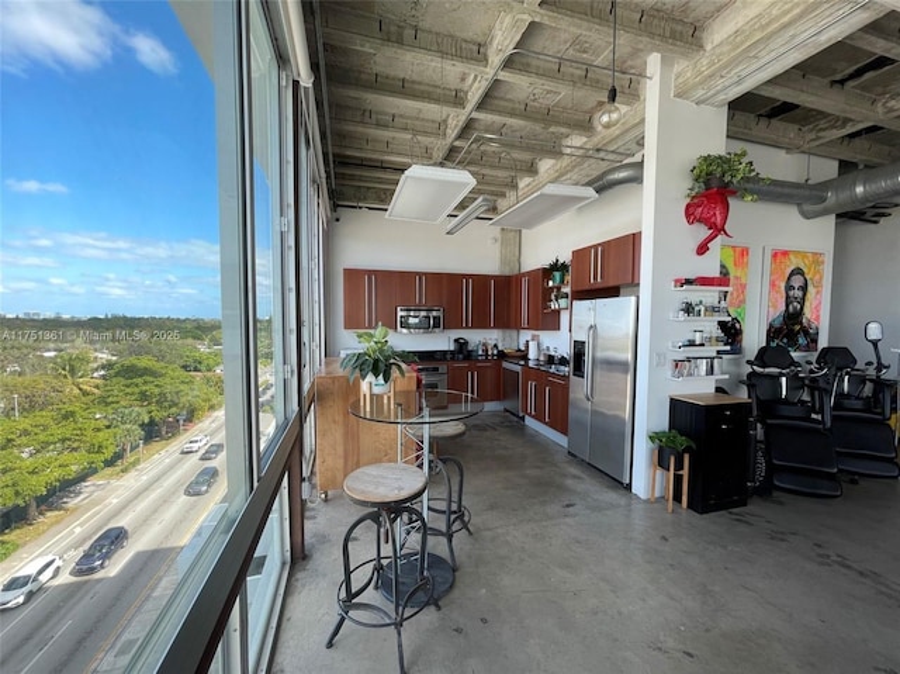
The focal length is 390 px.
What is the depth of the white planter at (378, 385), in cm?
270.4
